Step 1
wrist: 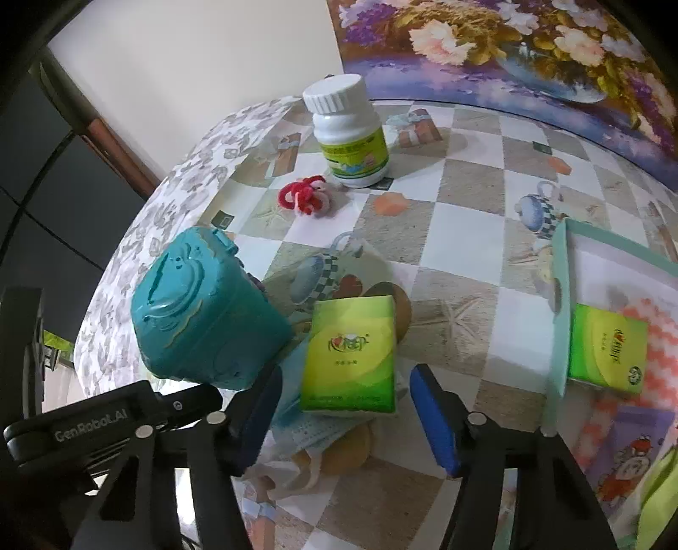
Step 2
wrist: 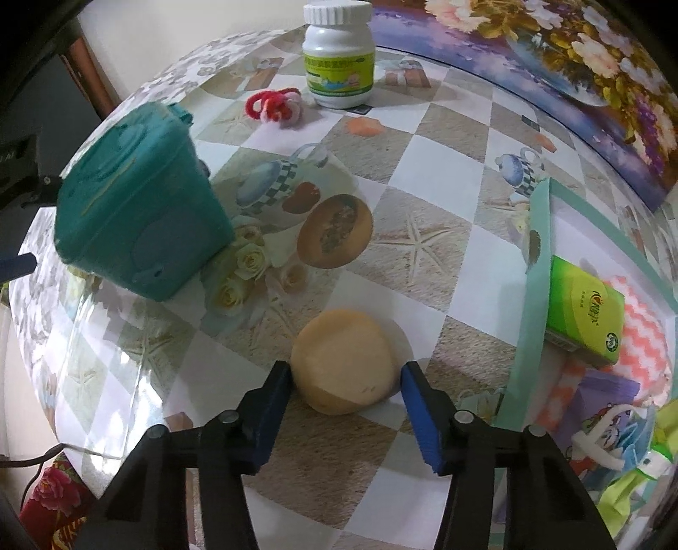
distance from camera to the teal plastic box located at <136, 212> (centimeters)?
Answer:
7.6 centimeters
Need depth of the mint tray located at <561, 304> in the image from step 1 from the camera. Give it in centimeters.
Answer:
12.1 centimeters
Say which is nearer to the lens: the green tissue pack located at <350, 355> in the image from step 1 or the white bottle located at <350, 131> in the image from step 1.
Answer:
the green tissue pack
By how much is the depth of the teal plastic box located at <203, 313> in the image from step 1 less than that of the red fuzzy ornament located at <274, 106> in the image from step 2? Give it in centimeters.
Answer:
4.7 centimeters
